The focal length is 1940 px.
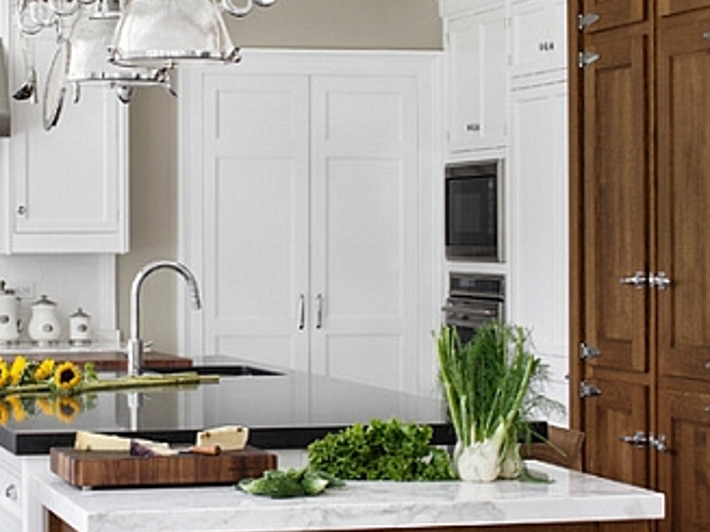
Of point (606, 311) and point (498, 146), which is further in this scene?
point (498, 146)

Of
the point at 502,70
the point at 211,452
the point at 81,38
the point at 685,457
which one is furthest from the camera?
the point at 502,70

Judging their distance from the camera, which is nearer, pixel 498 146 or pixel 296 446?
pixel 296 446

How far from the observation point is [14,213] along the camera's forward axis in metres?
8.41

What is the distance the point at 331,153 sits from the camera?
916cm

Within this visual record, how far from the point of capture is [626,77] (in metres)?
7.13

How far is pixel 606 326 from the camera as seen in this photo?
7282 millimetres

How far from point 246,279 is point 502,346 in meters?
5.04

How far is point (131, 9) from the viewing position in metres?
4.32

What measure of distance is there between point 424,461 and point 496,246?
447 centimetres

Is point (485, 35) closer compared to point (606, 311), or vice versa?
point (606, 311)

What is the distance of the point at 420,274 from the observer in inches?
367

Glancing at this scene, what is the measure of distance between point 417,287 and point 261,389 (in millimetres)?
3794

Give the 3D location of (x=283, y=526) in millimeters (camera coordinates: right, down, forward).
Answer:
(-135, 495, 3676)

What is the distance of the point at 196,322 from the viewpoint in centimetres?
892

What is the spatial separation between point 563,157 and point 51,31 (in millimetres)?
2303

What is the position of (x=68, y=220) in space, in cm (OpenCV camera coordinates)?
(-126, -20, 849)

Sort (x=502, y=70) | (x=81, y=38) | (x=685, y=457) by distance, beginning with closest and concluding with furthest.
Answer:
(x=81, y=38)
(x=685, y=457)
(x=502, y=70)

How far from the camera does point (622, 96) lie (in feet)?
23.5

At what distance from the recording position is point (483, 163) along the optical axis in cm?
872

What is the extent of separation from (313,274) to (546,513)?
210 inches

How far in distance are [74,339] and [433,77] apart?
2124 millimetres

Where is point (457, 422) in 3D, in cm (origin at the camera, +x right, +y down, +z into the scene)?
(22, 33, 413)
